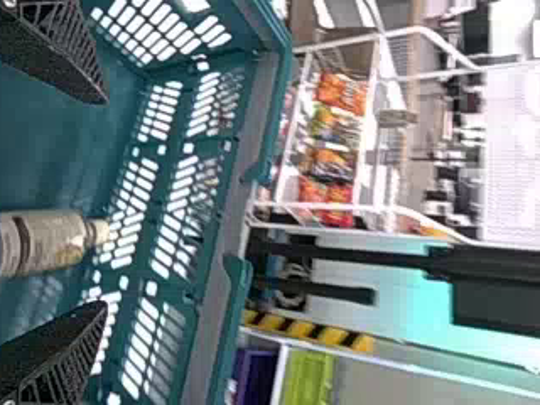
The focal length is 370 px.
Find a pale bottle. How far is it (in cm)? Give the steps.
Pixel: (49, 243)
Endpoints: (39, 210), (43, 271)
Size in the image = sqrt((43 - 39)^2 + (271 - 210)^2) = 61 px
Actual size: about 6.4 cm
Depth = focal length * actual size / size in the image = 370 * 6.4 / 61 = 38.8 cm
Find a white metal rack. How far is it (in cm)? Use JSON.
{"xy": [299, 205], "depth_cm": 120.4}
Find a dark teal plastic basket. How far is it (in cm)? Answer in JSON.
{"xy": [27, 159], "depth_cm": 41.0}
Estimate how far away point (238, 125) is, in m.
0.41
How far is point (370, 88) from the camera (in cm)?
131.2
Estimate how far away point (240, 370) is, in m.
1.58
